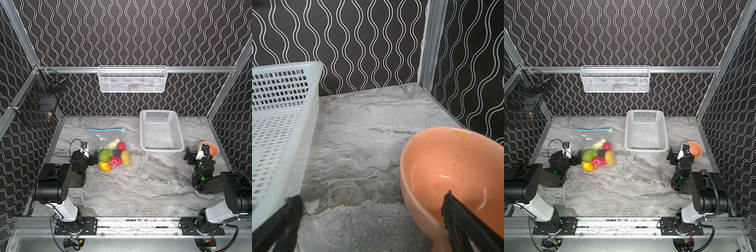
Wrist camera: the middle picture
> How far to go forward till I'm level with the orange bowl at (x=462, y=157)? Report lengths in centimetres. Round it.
8 centimetres or so.
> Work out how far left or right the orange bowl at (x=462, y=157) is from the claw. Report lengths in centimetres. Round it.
Best guess: 12 centimetres to the right.
